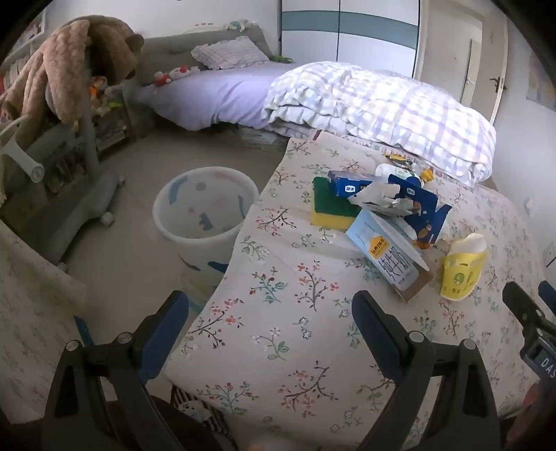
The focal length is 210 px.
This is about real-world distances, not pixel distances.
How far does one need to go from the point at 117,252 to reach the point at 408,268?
2.762 ft

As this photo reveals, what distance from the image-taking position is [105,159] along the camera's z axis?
3.648ft

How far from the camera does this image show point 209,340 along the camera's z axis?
18.7cm

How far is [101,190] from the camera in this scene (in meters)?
0.710

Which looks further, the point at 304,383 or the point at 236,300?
the point at 236,300

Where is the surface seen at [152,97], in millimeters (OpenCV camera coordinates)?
(-768, -884, 1007)

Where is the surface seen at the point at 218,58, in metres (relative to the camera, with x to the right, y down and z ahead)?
(-0.417, -1.378, 1.210)

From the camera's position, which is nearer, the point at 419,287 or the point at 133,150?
the point at 419,287

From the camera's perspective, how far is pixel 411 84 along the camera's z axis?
45.4cm

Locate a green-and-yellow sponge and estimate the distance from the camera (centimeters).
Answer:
[330, 207], 27.2 centimeters

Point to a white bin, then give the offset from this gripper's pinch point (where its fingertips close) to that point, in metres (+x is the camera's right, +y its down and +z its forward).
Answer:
(205, 215), offset (-0.154, -0.078, 0.351)

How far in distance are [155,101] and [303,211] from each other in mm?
1326

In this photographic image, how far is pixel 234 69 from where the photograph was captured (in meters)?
1.112

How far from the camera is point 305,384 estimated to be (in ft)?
0.527

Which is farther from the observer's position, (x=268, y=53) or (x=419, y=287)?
(x=268, y=53)

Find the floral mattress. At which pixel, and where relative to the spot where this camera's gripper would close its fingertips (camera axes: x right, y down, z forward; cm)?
(278, 312), offset (0.7, 4.7, 8.1)

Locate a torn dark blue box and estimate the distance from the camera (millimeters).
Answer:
(411, 195), 252 millimeters

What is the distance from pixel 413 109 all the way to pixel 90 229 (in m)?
1.250

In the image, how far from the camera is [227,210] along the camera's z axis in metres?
0.471

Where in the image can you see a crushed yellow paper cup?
(462, 269)

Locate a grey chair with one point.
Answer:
(87, 213)

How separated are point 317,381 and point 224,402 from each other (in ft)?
0.294

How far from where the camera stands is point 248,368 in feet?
0.563
